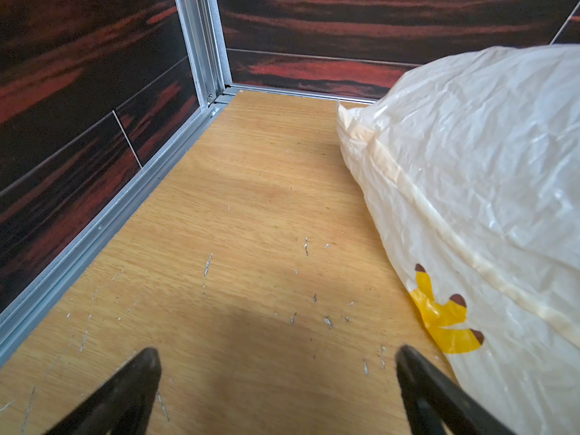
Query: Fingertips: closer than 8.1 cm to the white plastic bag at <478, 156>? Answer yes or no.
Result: No.
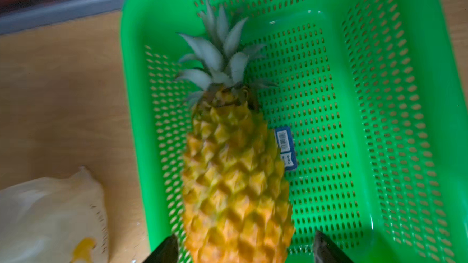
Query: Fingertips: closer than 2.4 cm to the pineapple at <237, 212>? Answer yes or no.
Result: No.
